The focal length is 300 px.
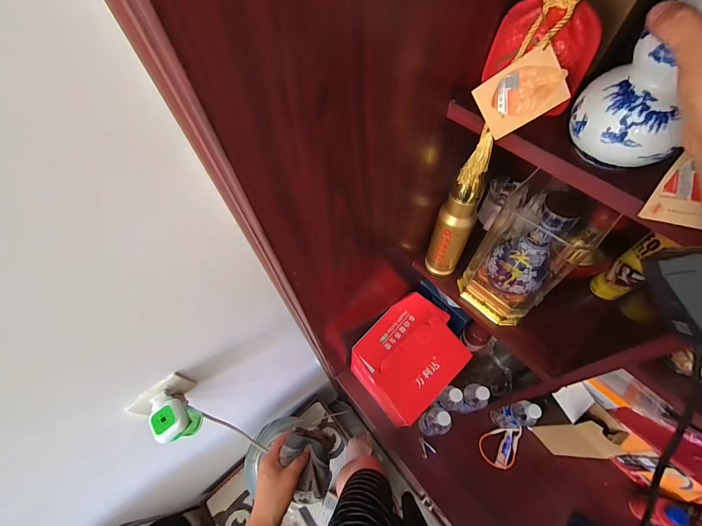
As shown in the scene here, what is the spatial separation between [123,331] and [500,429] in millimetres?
998

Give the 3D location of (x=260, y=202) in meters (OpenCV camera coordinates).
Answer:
(-0.091, -0.061, 0.303)

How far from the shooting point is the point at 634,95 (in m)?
0.271

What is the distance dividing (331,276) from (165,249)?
239 mm

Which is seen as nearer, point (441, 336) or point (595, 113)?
point (595, 113)

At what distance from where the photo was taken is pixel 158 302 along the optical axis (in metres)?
0.429

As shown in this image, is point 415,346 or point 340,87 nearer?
point 340,87

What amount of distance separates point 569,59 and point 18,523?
0.944 meters

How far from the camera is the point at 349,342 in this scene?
82.8 cm

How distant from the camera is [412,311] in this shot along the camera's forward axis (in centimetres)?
83.9

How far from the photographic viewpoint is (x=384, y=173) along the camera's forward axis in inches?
16.21

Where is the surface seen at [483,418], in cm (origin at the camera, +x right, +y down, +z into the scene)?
(41.3, 48.5, 93.7)

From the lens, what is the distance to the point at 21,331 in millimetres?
278

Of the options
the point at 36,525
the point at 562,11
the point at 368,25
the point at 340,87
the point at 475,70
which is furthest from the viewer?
the point at 36,525

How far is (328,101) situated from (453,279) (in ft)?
1.808

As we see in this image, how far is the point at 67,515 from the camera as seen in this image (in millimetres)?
518

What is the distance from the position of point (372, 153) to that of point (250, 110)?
0.168 meters

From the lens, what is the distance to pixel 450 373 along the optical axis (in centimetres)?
75.7

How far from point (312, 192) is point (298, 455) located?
16.46 inches

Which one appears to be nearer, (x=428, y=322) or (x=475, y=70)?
(x=475, y=70)

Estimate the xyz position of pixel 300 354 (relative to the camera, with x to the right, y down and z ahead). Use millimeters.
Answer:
(-144, 260, 861)

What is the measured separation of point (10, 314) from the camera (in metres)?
0.252

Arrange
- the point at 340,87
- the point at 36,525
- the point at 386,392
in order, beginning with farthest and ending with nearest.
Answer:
1. the point at 386,392
2. the point at 36,525
3. the point at 340,87
